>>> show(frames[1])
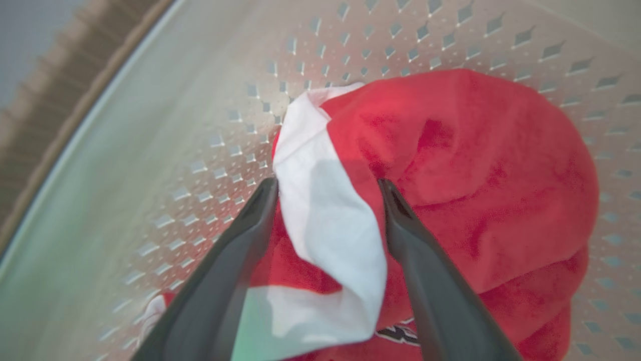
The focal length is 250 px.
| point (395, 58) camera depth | 12.5cm. |
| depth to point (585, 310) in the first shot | 12.9cm. |
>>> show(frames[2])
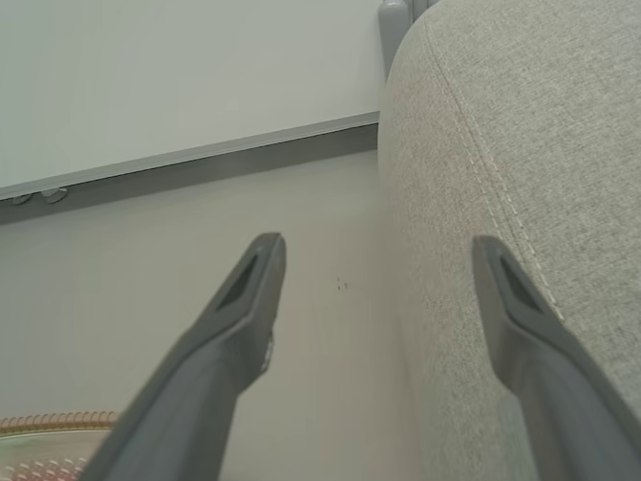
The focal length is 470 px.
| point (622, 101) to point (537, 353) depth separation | 9.6cm. |
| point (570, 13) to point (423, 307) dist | 17.0cm. |
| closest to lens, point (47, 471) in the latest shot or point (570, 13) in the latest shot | Point (570, 13) in the latest shot. |
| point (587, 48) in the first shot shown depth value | 8.5cm. |
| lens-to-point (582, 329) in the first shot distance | 12.6cm. |
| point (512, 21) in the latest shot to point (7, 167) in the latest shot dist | 72.2cm. |
